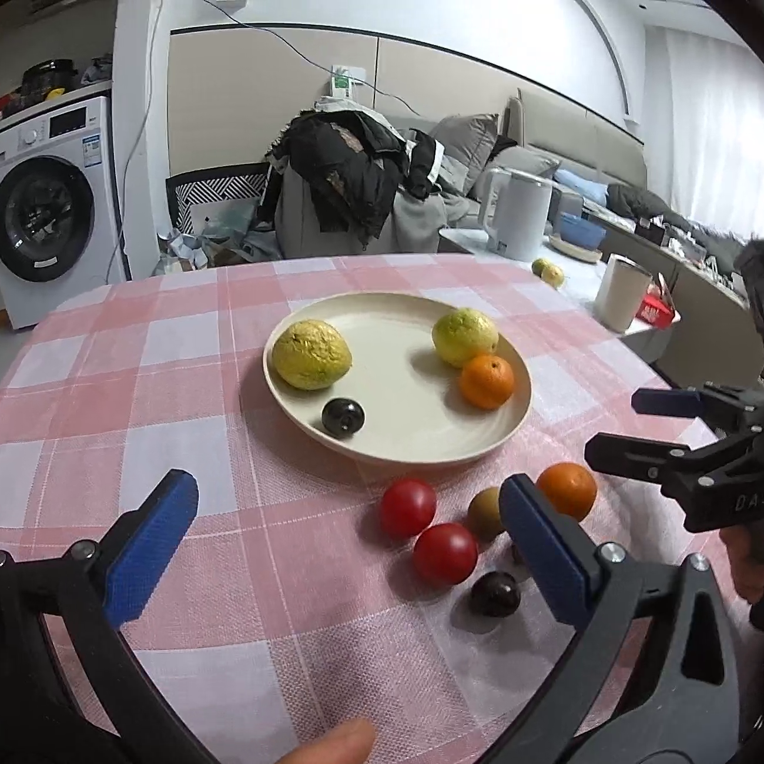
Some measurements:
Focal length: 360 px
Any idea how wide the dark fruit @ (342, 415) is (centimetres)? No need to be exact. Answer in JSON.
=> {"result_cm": 3}
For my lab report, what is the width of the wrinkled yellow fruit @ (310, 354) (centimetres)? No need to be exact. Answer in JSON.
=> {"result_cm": 6}
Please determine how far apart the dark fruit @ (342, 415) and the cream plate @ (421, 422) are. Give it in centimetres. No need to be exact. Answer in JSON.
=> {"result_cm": 7}
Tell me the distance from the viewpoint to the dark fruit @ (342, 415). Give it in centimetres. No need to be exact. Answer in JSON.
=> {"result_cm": 25}
